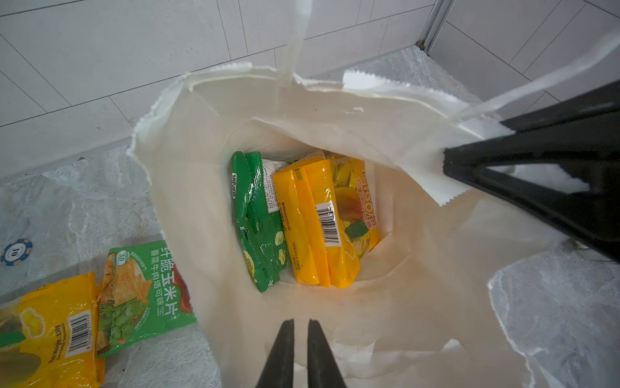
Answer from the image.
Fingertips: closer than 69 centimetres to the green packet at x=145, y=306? yes
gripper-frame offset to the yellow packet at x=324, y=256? right: 2.8 centimetres; down: 6.1 centimetres; forward: 12.2 centimetres
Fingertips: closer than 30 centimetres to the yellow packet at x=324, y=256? yes
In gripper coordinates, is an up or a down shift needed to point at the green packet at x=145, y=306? down
